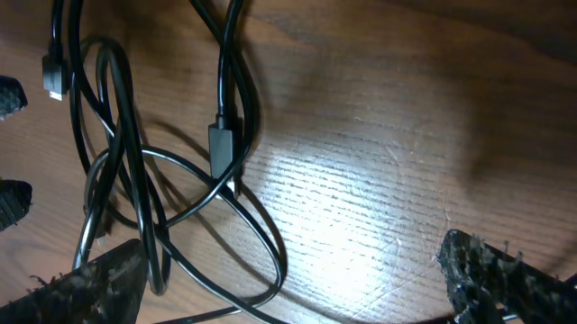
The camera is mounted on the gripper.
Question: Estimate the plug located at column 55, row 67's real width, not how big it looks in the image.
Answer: 1.4 centimetres

